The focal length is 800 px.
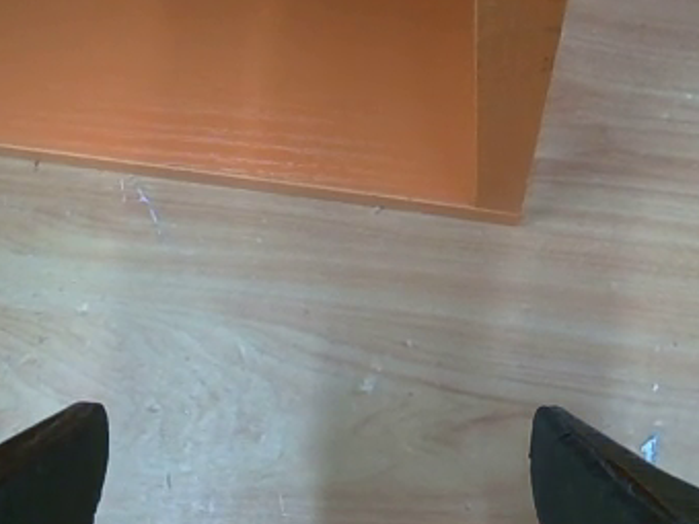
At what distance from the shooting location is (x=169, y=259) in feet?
0.770

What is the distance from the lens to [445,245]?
0.731 feet

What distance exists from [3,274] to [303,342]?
0.096 meters

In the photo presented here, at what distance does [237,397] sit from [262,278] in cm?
3.5

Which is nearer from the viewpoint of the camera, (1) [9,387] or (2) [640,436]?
(2) [640,436]

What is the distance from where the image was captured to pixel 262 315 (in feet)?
0.744

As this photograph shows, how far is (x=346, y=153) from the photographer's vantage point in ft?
0.722

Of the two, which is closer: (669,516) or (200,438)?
(669,516)

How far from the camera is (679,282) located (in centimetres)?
21.1

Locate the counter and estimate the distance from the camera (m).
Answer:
(109, 1), 0.241 m

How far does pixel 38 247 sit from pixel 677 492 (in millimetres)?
200

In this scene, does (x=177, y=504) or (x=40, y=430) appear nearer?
(x=40, y=430)

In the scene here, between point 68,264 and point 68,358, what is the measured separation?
2.8 cm

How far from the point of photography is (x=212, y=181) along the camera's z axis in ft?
0.776

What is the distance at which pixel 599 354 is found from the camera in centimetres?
21.0

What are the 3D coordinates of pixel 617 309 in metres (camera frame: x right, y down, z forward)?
(0.071, 0.013, 0.212)

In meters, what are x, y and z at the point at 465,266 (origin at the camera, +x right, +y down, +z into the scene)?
(0.032, 0.001, 0.221)

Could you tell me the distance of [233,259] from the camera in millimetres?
232
